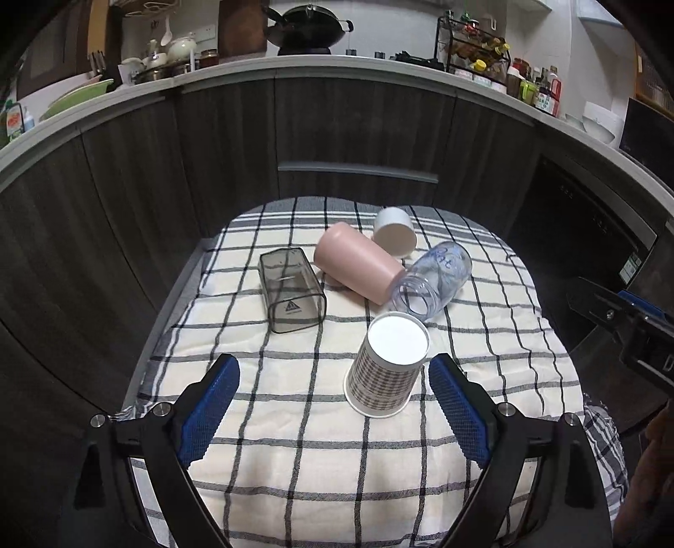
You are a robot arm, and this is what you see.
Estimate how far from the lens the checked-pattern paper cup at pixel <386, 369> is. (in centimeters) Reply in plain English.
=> The checked-pattern paper cup at pixel <386, 369> sits 18.6 centimeters from the camera.
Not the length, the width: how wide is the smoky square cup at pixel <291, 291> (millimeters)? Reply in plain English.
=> The estimated width of the smoky square cup at pixel <291, 291> is 65 millimeters.
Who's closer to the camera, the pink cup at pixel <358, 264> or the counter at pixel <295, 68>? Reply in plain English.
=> Out of the pink cup at pixel <358, 264> and the counter at pixel <295, 68>, closest to the camera is the pink cup.
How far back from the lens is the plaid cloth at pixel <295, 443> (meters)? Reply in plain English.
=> From the lens, the plaid cloth at pixel <295, 443> is about 0.210 meters away.
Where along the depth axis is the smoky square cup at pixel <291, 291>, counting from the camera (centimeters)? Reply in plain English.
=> The range from the camera to the smoky square cup at pixel <291, 291> is 27.9 centimeters.
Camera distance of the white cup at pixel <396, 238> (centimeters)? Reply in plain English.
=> The white cup at pixel <396, 238> has a depth from the camera of 38.0 centimeters.
